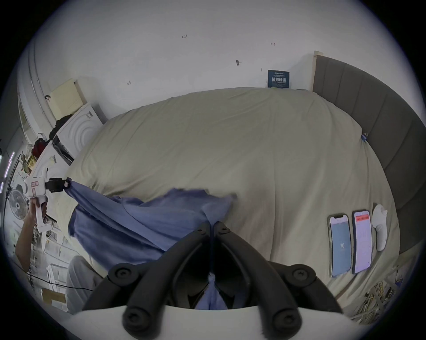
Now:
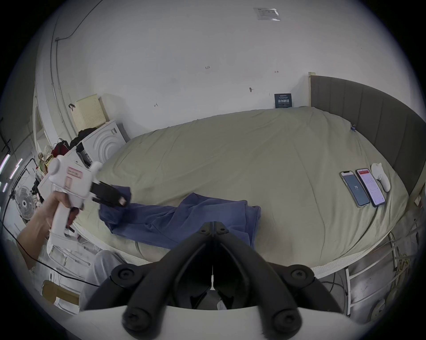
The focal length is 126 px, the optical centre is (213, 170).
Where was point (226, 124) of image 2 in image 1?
[196, 107]
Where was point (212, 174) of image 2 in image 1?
[151, 192]
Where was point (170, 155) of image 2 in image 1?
[125, 152]
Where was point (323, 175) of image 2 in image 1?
[301, 221]
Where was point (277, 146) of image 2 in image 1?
[248, 153]
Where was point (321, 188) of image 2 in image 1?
[288, 245]
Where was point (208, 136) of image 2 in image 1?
[169, 125]
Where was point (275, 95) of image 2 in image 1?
[269, 71]
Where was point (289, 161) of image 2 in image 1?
[256, 186]
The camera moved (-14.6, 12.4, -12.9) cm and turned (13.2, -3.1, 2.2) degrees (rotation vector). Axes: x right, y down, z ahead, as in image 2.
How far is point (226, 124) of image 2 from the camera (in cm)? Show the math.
Same point in image 1: (196, 107)
Lens distortion: too large to triangulate
Estimated depth: about 79.1 cm
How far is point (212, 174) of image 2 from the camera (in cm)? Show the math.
Same point in image 1: (151, 192)
Lens distortion: too large to triangulate
Estimated depth: about 43.1 cm
